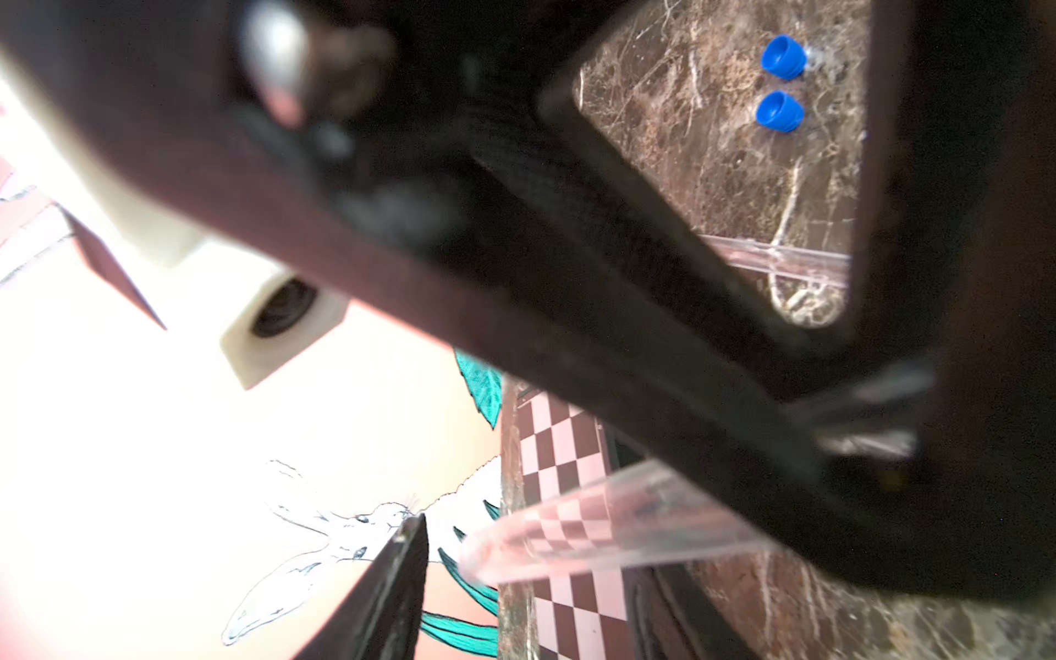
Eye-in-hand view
Operator: How long is the blue stopper at (782, 56) in inches?
Robot: 0.9 inches
Operator: Estimate how far from the lens the blue stopper at (782, 56) is. In inches, please.
Robot: 7.6 inches
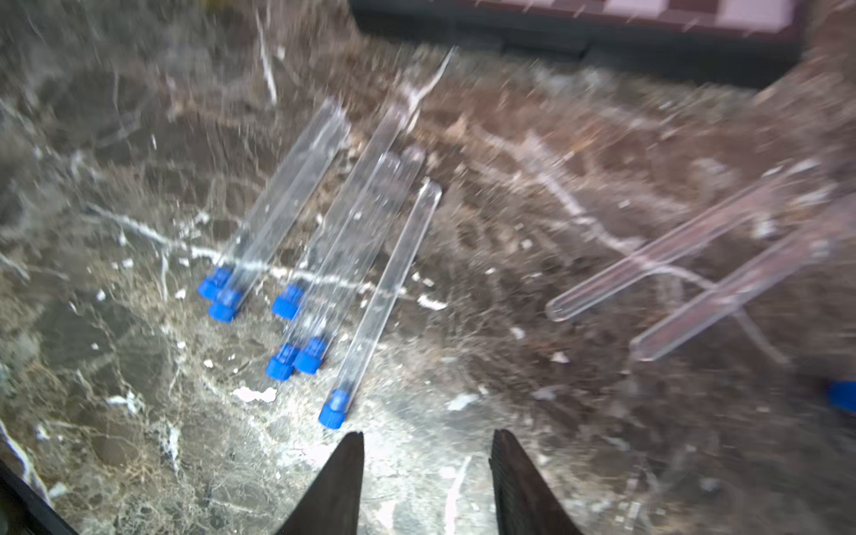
Operator: How long is the stoppered test tube at (274, 212) in inches?
Robot: 6.6 inches
Operator: Estimate how far from the lens the stoppered test tube at (274, 212) is. In inches, please.
Robot: 8.8 inches
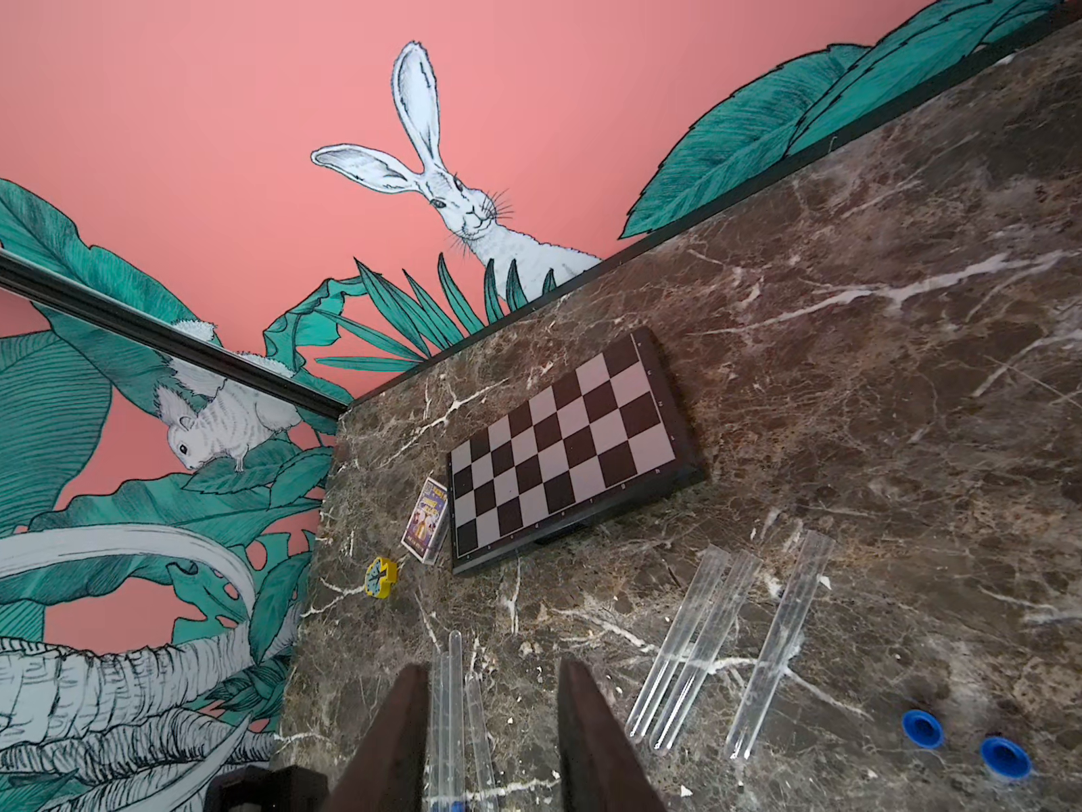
Operator: Estimate how far from the lens the test tube at (815, 545) is. In inches, please.
Robot: 11.8 inches
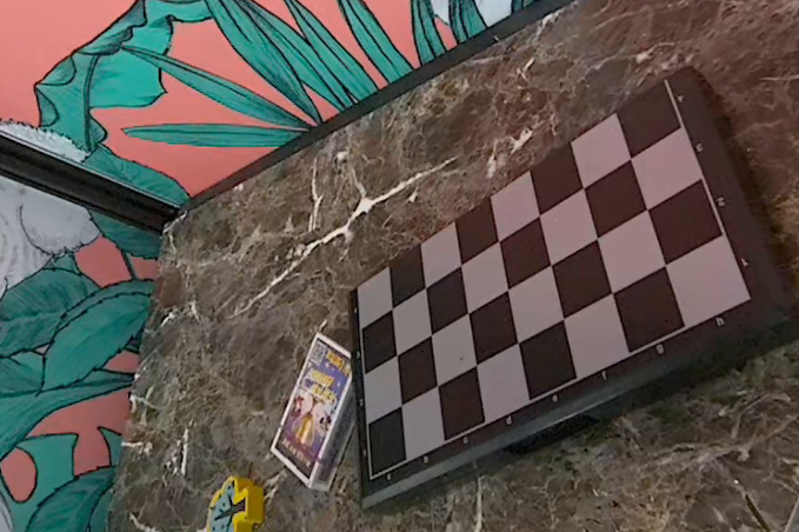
Operator: Estimate how far from the lens the chessboard is. In inches, please.
Robot: 16.5 inches
